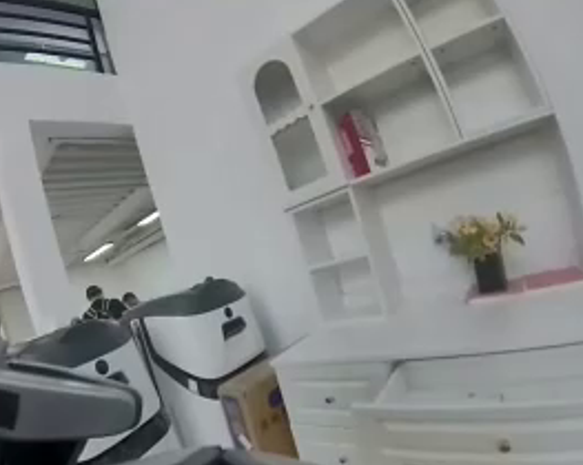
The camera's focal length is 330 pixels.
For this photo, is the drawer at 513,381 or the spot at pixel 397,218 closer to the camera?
the drawer at 513,381
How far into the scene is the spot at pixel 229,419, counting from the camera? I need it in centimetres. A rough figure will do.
111 centimetres from the camera.
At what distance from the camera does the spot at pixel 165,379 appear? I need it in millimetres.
Roughly 1312 millimetres from the viewpoint.
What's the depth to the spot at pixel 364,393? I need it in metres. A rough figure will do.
About 0.89 metres from the camera.
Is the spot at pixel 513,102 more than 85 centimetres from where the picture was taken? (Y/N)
Y
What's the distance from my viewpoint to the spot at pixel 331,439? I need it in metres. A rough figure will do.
About 0.96 metres.
